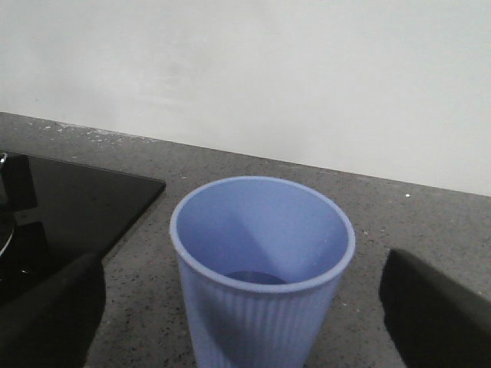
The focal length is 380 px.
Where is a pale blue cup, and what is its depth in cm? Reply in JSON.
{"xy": [265, 244], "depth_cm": 21.4}
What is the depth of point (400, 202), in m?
0.395
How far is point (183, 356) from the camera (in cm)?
22.9
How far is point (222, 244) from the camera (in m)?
0.206
